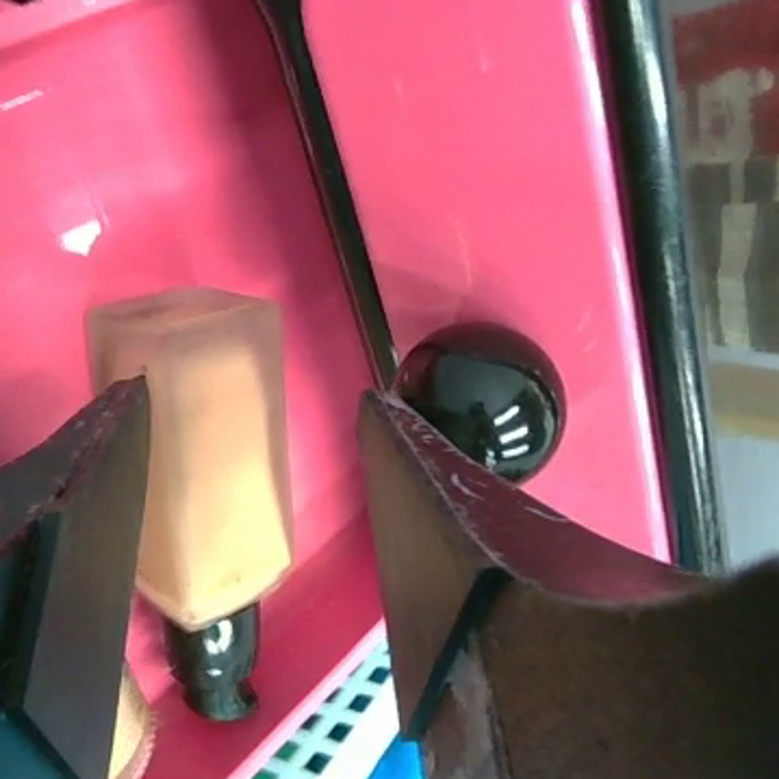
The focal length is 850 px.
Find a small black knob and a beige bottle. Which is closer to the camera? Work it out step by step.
Small black knob: at (478, 380), depth ≈ 14.0 cm
Beige bottle: at (205, 343), depth ≈ 17.5 cm
Comparison: 14.0 < 17.5
Closer to the camera: small black knob
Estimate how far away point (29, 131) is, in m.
0.169
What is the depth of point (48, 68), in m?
0.168
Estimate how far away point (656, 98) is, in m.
0.120
